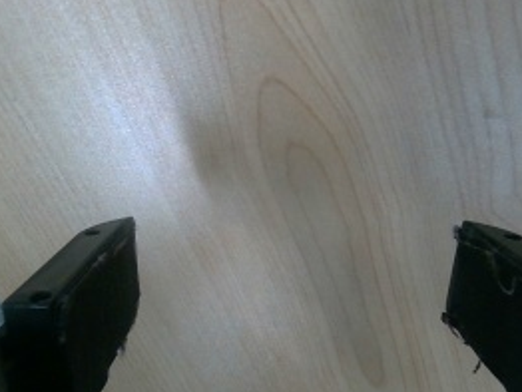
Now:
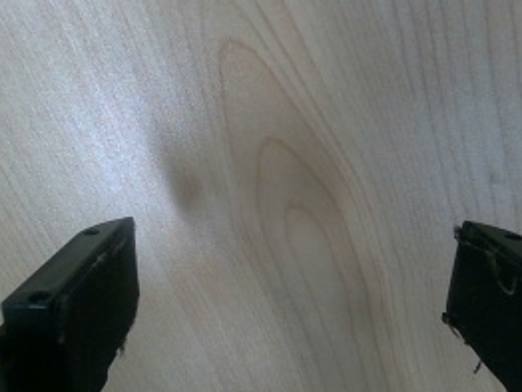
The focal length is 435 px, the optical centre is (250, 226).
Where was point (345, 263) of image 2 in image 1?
[345, 201]
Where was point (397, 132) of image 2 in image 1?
[393, 69]
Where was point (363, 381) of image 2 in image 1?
[365, 316]
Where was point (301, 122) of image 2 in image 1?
[300, 61]
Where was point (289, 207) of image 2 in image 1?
[290, 147]
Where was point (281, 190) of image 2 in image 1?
[282, 129]
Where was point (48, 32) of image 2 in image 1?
out of view
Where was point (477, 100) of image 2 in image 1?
[471, 35]
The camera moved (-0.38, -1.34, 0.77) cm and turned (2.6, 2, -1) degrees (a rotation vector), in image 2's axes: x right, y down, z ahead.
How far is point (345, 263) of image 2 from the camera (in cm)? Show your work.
Same point in image 1: (345, 201)
Lens distortion: small
Without the rotation = (345, 201) rotated by (-2.6, -2, 1) degrees = (329, 222)
Disparity in y = 222 - 263 = -41 px
Pixels from centre = 222 - 226 = -4 px
Depth = (focal length · move down - pixels from centre · move ahead) / disparity = (435 · (-1.34) - (-4) · 0.77) / (-41) = (-582.9 - (-3.08)) / (-41) = -579.82 / (-41) = 14.1 cm
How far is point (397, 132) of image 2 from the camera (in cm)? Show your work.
Same point in image 1: (393, 69)
Lens distortion: small
Without the rotation = (393, 69) rotated by (-2.6, -2, 1) degrees = (377, 95)
Disparity in y = 95 - 132 = -37 px
Pixels from centre = 95 - 226 = -131 px
Depth = (focal length · move down - pixels from centre · move ahead) / disparity = (435 · (-1.34) - (-131) · 0.77) / (-37) = (-582.9 - (-100.87)) / (-37) = -482.03 / (-37) = 13.0 cm
